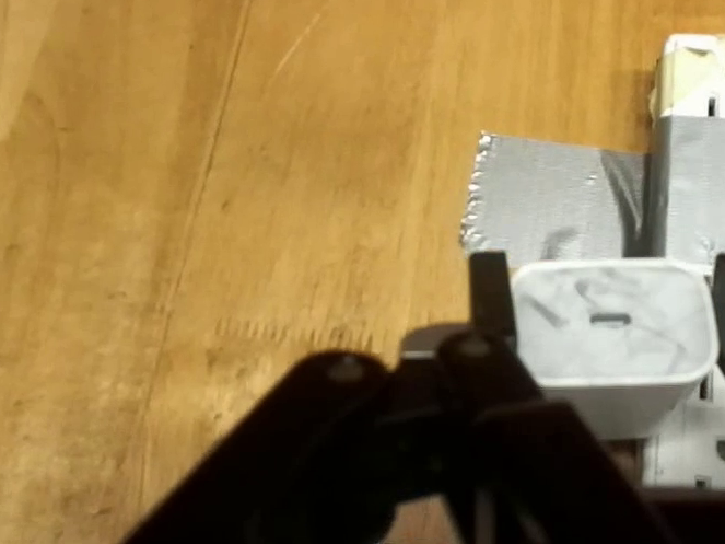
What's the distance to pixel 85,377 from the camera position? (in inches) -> Around 11.1 in
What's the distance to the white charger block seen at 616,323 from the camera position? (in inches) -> Around 6.1 in
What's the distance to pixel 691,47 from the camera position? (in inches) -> Around 9.4 in
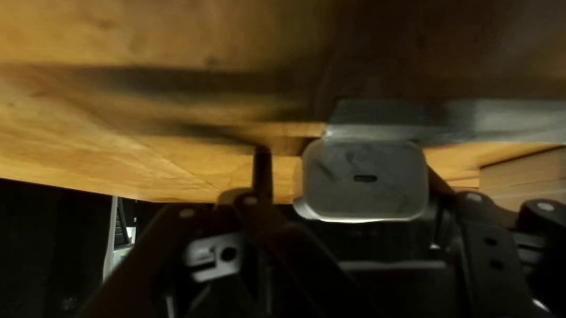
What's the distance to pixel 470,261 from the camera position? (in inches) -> Around 3.6 in
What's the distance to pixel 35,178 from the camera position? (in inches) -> Around 10.9 in
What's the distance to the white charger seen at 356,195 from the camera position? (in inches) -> Around 4.8 in
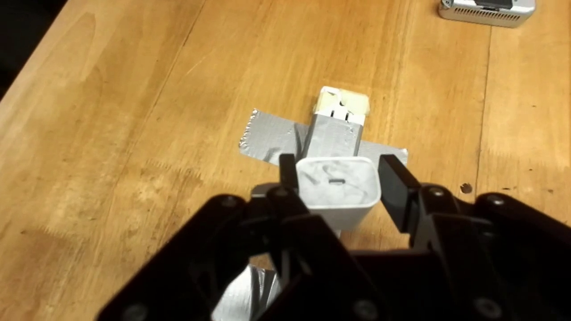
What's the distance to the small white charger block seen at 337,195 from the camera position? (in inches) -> Around 6.2 in
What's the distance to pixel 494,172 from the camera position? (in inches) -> Around 11.5 in
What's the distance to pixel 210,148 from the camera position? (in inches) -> Around 12.0 in
